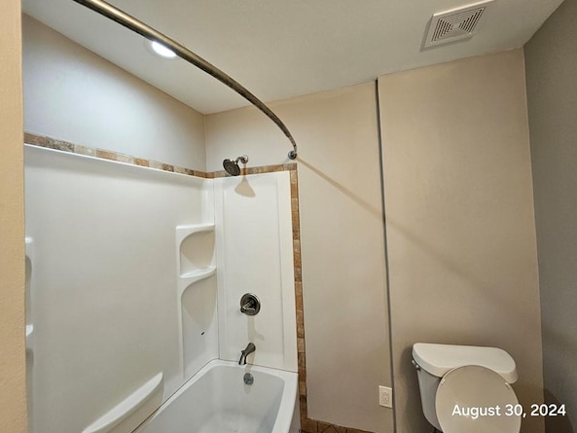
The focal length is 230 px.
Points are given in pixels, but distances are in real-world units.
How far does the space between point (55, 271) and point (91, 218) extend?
246mm

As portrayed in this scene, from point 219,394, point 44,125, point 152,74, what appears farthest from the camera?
point 219,394

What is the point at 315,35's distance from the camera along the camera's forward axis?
3.48 feet

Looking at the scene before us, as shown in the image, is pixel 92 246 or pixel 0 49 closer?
pixel 0 49

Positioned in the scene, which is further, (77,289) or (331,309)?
(331,309)

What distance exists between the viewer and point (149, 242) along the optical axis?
1274 mm

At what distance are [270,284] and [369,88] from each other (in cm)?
145

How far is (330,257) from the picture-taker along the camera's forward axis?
151 cm

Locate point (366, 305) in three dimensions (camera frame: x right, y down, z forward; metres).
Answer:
(0.48, 0.55, 1.43)

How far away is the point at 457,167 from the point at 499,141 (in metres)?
0.22

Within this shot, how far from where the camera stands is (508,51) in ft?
3.95

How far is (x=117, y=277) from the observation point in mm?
1105

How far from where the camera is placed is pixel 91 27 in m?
0.97

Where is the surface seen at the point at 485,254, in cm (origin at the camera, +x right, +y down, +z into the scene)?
(104, 20, 122)

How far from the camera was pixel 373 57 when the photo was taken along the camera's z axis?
123 centimetres

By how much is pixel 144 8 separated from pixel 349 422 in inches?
93.9

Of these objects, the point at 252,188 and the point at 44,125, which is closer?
the point at 44,125

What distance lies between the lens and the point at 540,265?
114cm

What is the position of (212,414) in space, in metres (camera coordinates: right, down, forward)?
(-0.53, 1.38, 1.59)

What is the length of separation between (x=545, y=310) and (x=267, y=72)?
1.88m

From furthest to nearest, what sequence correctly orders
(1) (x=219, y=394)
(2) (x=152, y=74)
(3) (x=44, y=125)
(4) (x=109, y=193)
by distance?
(1) (x=219, y=394) → (2) (x=152, y=74) → (4) (x=109, y=193) → (3) (x=44, y=125)

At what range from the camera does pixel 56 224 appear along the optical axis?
902 millimetres

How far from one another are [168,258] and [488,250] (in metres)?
1.79
